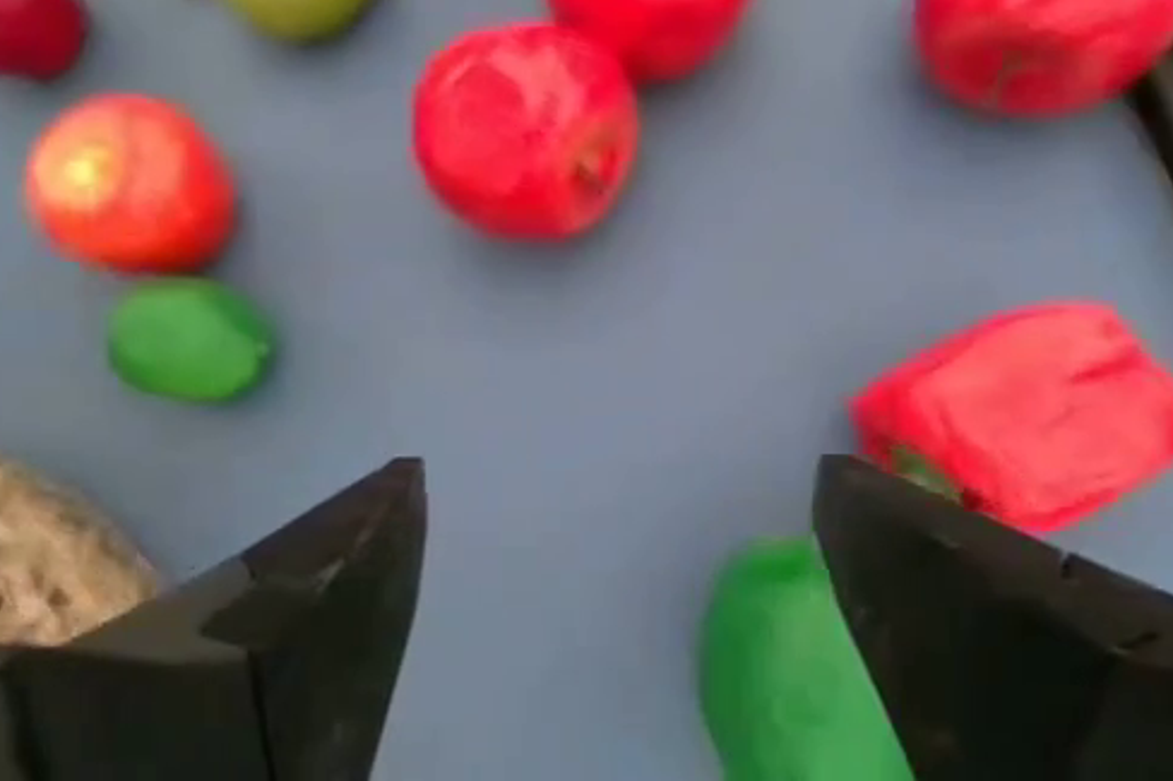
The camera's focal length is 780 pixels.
Find the distance between the round red apple near (527, 128) and the green lime near (191, 335).
[A] 0.283 m
[B] 0.044 m
[C] 0.082 m
[D] 0.152 m
[D] 0.152 m
how wide the green lime near (191, 335) is?
[A] 0.017 m
[B] 0.062 m
[C] 0.033 m
[B] 0.062 m
Identify whichever of the round red apple near (527, 128) and the green lime near (191, 335) lies farther from the camera.
[A] the green lime
[B] the round red apple
[A] the green lime
How about the round red apple near (527, 128), does it exceed 0.1 m across?
[A] No
[B] Yes
[A] No
